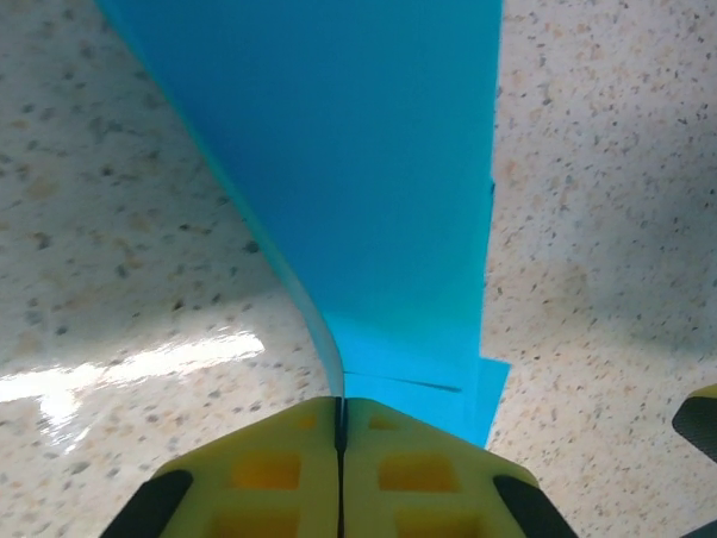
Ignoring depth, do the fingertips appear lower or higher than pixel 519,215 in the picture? The fingertips are lower in the picture.
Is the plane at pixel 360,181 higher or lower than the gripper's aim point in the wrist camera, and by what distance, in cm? Should be 3.3 centimeters up.
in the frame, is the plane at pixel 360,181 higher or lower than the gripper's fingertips In the frame, the plane at pixel 360,181 appears higher than the gripper's fingertips.
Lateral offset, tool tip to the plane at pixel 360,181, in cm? About 0.4 centimeters right.
